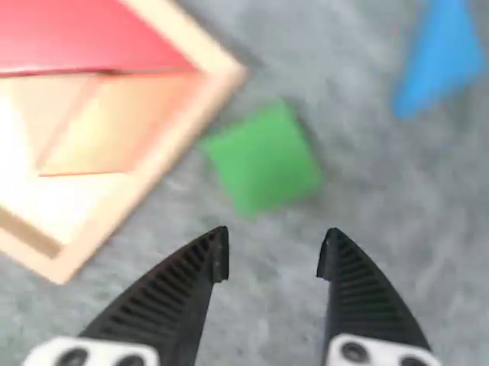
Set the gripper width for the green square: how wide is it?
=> Roughly 4.0 centimetres
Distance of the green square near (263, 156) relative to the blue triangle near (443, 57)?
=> Roughly 7.3 centimetres
